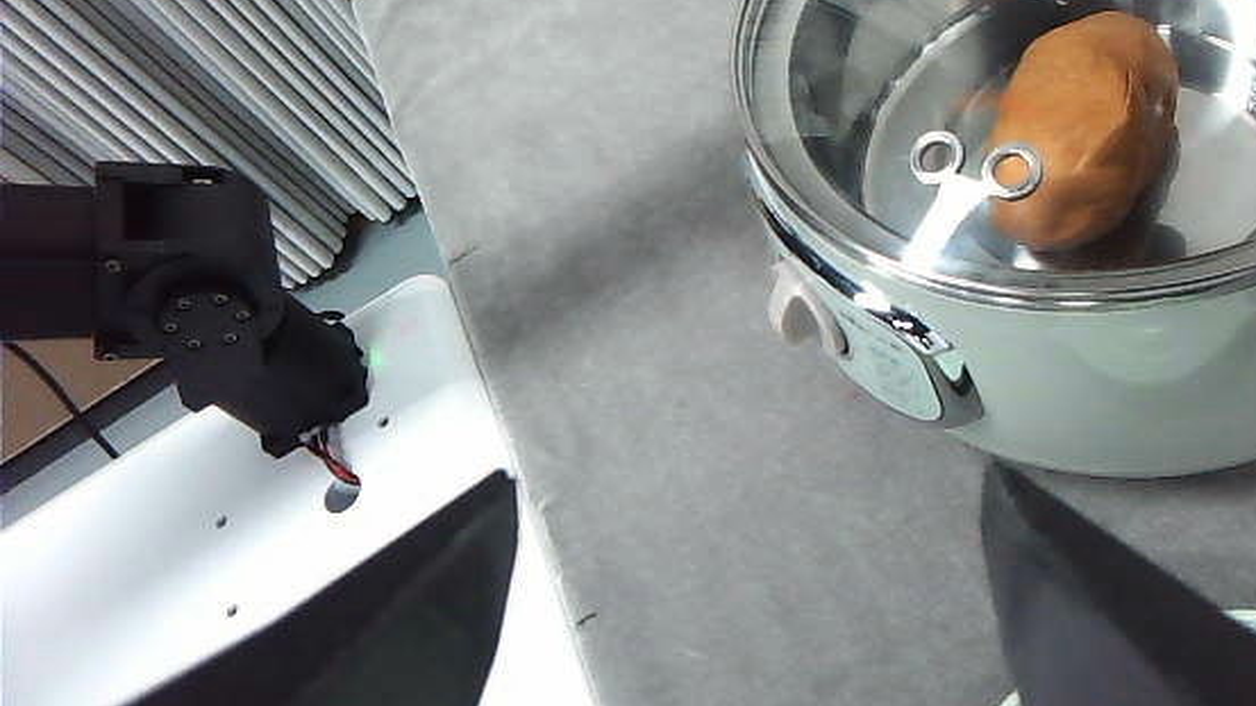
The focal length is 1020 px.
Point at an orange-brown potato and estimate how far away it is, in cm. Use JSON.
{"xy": [1086, 98], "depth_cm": 34.0}
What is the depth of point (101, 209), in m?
0.39
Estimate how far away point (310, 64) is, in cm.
154.7
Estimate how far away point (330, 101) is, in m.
1.60
